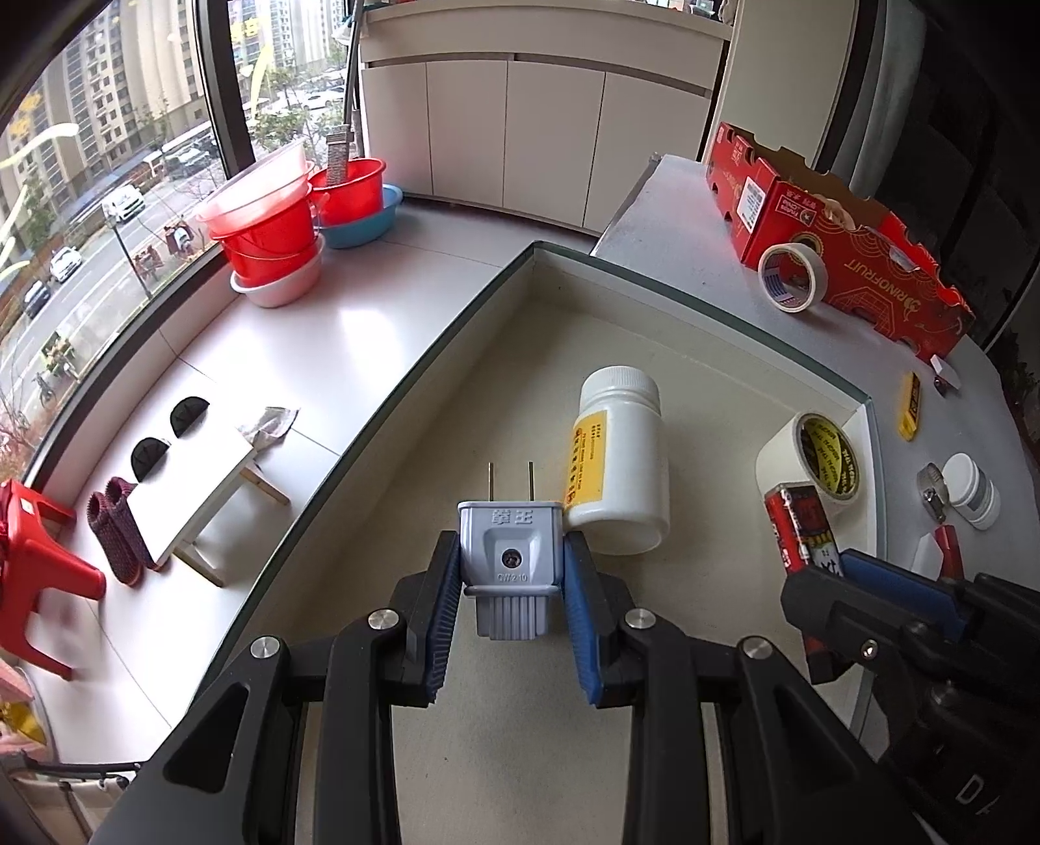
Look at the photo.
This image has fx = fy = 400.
[request] I need the length of the white bottle at 615,497. Answer in a sentence.
[reply] I'd say 0.067 m.
[request] Next, the distance between the tape roll at 792,274 and the red patterned box at 810,197. Tell me briefly.
[reply] Approximately 0.076 m.
[request] Which is nearer to the camera, would you say: the white bottle at 615,497 or the tape roll at 792,274? Answer in a sentence.
[reply] The white bottle sits closer.
